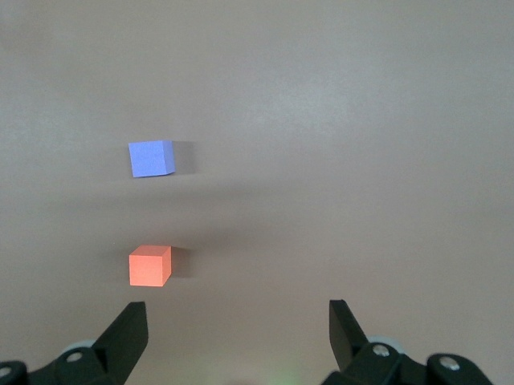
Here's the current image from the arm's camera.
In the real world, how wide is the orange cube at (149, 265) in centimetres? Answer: 7.7 centimeters.
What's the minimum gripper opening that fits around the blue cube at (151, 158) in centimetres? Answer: 7.2 centimeters.
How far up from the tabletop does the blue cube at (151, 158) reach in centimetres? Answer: 6.2 centimeters.
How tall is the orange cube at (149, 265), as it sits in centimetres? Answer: 5.8 centimeters.
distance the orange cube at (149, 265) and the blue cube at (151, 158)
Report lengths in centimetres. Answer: 19.9 centimeters.
